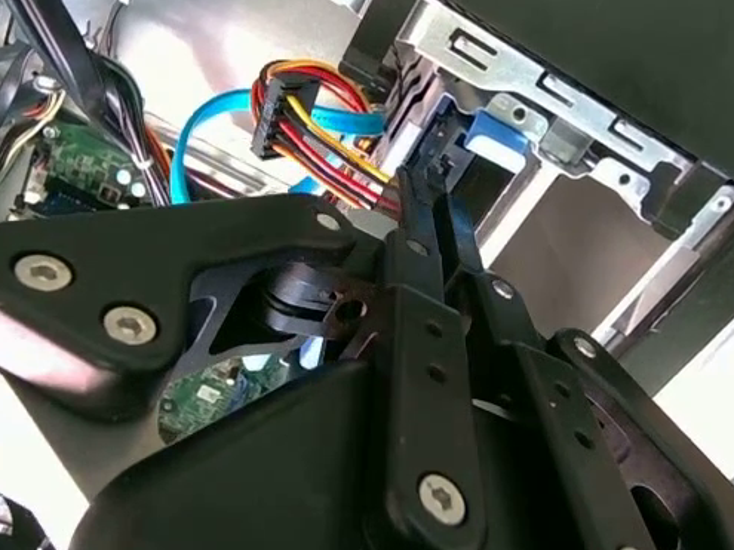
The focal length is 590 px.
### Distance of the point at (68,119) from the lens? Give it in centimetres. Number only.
31.3

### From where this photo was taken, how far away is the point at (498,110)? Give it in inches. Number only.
6.0

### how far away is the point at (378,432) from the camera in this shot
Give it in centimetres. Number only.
7.4

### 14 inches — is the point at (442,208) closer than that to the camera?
yes

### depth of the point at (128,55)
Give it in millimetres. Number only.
302

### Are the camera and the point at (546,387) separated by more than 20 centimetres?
no

